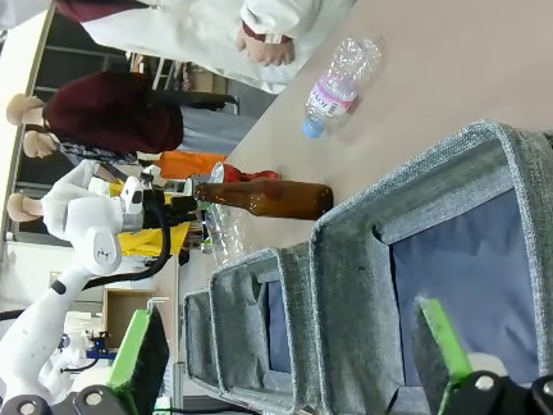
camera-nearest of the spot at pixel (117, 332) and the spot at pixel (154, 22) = the spot at pixel (154, 22)
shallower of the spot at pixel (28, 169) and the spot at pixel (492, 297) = the spot at pixel (492, 297)
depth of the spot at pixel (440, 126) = 45.2 cm
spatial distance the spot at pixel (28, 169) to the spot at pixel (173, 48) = 608.9 cm
